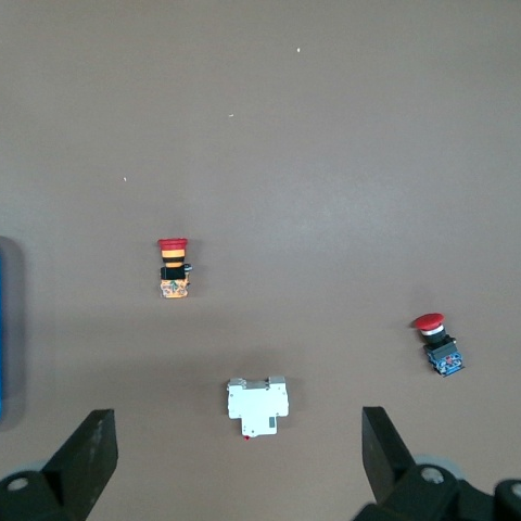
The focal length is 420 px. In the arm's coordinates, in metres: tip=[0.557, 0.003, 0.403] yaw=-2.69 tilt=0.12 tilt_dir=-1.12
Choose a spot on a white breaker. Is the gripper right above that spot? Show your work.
White breaker: at (257, 402)
Spot straight below the gripper: (255, 306)
Gap right in the picture ≈ 0.003 m
Gap up in the picture ≈ -0.120 m
Picture right, in the arm's axes = (cos(yaw), sin(yaw)) = (cos(-2.69), sin(-2.69)) = (-0.900, -0.436)
Picture up, in the arm's axes = (-sin(yaw), cos(yaw)) = (0.436, -0.900)
Move = gap right × picture right + gap up × picture up = 0.003 × (-0.900, -0.436) + (-0.120) × (0.436, -0.900) = (-0.055, 0.107) m
Goal = tip + move = (0.557, 0.003) + (-0.055, 0.107) = (0.502, 0.110) m
Distance to move = √((-0.055)² + 0.107²) = 0.120 m
Lined up (within 0.02 m)? 0.120 ≥ 0.02, so no
